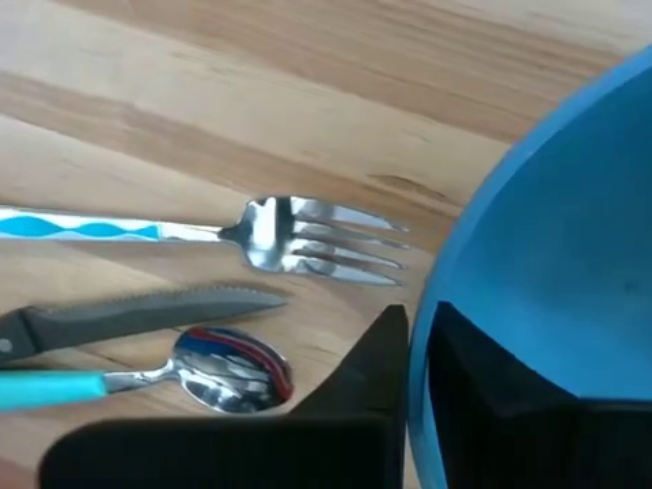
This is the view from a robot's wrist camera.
the surface at 167,260 camera distance = 0.180 m.
distance from camera to the surface at 453,341 = 0.078 m.
measured depth of the surface at 465,166 = 0.147 m.
estimated depth of the surface at 510,44 = 0.135 m.
the surface at 648,283 camera distance = 0.127 m.
the surface at 315,150 depth estimate = 0.157 m.
spatial distance the surface at 510,44 to the surface at 453,341 = 0.106 m.
3D dist the surface at 231,256 to the surface at 167,260 = 0.027 m.
